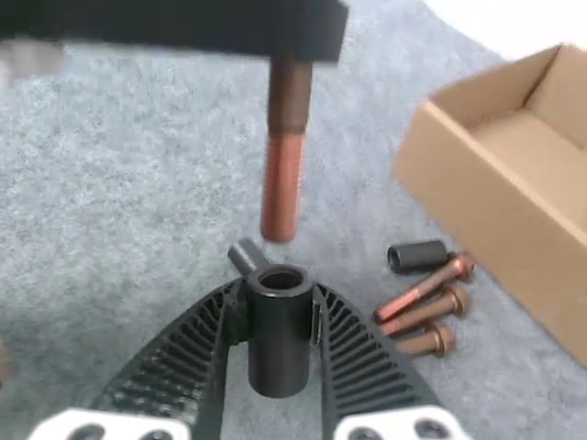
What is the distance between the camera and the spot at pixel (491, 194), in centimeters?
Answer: 25.1 centimeters.
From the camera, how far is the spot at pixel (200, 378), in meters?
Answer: 0.088 meters.
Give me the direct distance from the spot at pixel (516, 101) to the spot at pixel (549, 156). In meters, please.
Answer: 0.059 meters.
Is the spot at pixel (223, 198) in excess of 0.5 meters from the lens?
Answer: Nope.
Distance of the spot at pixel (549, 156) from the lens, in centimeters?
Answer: 35.8 centimeters.
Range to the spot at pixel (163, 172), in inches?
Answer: 11.3 inches.
